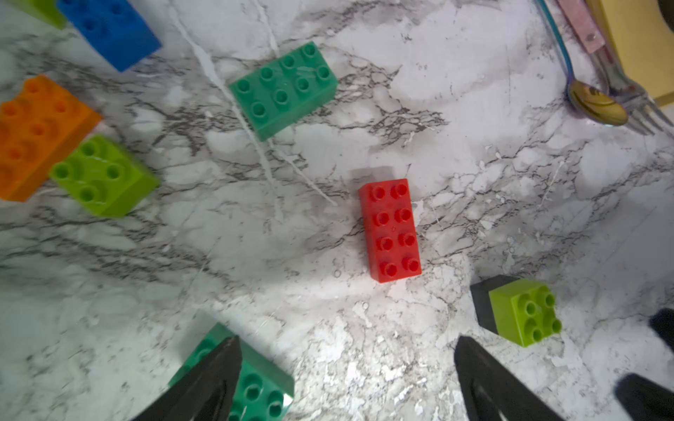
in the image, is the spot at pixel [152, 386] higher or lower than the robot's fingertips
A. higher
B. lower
B
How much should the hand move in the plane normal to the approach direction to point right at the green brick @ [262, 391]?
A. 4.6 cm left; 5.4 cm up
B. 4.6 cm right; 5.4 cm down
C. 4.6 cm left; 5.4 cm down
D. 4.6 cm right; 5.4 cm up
C
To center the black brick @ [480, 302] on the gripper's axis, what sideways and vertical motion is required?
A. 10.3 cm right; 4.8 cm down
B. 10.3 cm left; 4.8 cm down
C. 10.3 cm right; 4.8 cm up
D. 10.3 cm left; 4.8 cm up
A
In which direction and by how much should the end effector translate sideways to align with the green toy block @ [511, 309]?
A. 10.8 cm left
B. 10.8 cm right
B
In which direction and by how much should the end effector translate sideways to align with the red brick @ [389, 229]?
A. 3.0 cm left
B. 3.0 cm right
B
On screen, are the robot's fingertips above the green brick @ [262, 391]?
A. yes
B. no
A
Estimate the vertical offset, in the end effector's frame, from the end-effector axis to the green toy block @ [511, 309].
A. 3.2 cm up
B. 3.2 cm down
B
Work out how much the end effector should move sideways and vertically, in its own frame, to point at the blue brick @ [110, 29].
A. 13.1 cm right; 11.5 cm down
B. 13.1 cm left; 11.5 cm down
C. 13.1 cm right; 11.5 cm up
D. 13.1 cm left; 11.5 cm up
D
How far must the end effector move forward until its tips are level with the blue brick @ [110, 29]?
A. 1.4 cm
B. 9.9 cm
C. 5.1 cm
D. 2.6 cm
B
